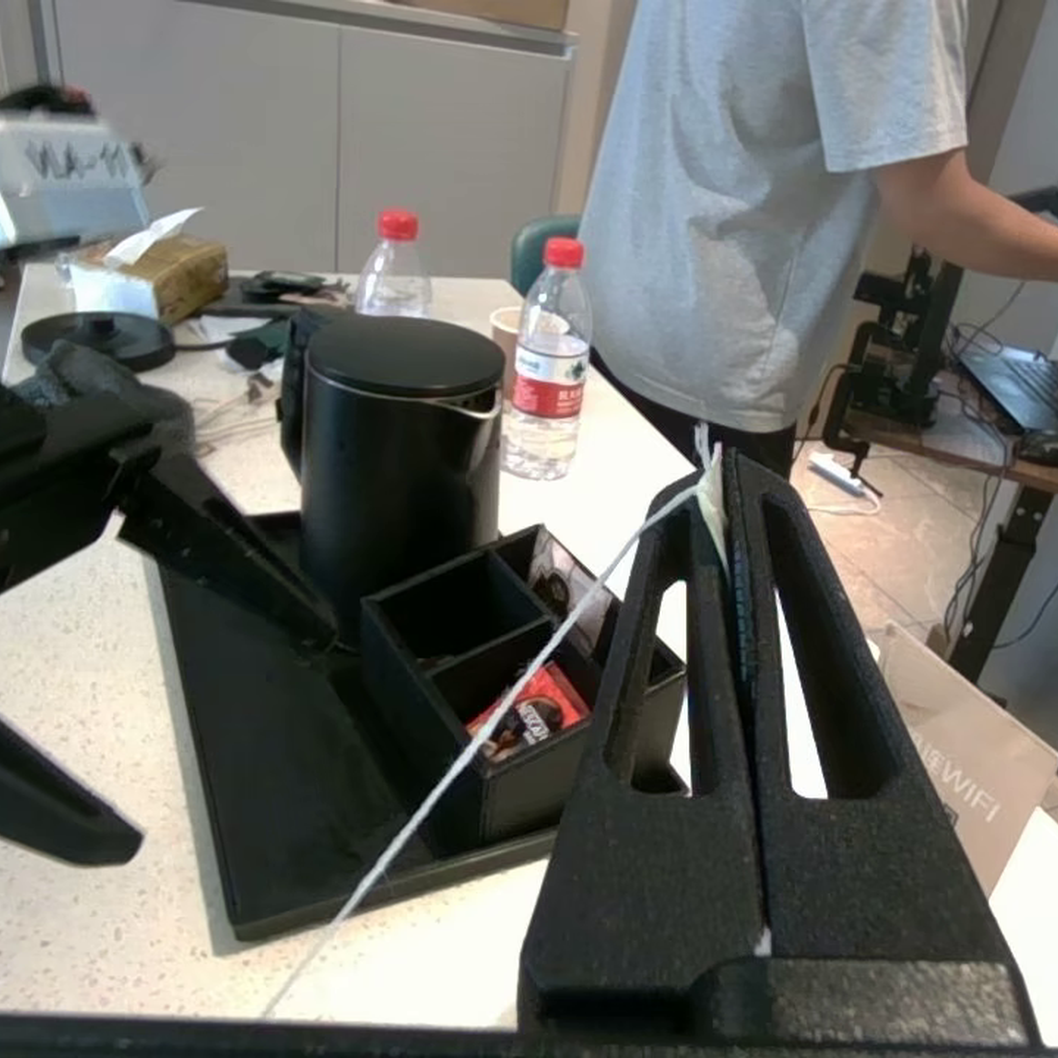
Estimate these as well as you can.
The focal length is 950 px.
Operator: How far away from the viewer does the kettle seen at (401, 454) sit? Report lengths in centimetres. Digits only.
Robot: 55.3
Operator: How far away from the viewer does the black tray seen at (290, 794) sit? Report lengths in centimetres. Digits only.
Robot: 50.5
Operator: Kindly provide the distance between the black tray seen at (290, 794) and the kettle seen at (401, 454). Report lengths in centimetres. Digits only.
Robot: 19.7
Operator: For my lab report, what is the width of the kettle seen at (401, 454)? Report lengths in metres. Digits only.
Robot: 0.121
